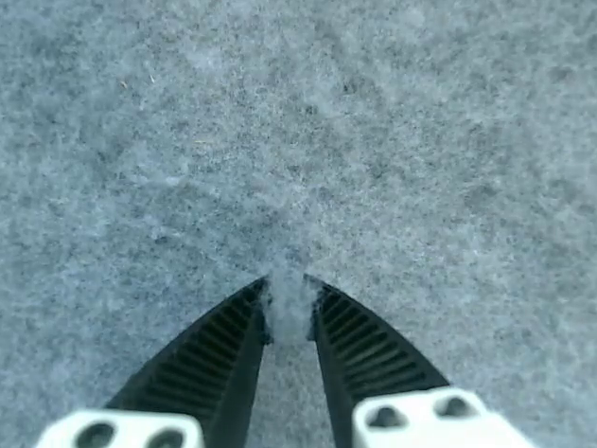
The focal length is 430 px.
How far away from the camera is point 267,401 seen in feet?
0.43

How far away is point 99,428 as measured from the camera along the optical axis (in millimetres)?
71

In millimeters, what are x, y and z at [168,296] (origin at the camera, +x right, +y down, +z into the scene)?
(-40, 23, 134)

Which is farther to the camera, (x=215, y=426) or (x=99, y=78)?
(x=99, y=78)

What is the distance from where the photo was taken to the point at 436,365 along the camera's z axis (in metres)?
0.13

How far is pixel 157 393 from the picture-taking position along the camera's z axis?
8.3 centimetres

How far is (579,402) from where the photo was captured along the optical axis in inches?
4.95

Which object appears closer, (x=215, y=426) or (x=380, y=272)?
(x=215, y=426)

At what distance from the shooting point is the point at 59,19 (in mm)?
138

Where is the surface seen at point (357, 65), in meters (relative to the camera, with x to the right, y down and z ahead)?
(0.018, -0.049, 0.132)

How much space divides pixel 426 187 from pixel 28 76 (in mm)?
132

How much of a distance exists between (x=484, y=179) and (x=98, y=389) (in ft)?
0.44

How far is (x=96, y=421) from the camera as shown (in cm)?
7.1

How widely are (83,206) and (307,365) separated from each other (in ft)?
0.28

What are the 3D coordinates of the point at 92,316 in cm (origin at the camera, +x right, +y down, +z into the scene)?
(-6.5, 2.9, 13.5)

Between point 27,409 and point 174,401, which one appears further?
point 27,409

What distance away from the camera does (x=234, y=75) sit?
134 millimetres

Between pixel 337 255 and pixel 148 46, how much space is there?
0.09 metres

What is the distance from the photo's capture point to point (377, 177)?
0.431 ft

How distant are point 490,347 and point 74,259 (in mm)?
131

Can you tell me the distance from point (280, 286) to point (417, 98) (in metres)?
0.07
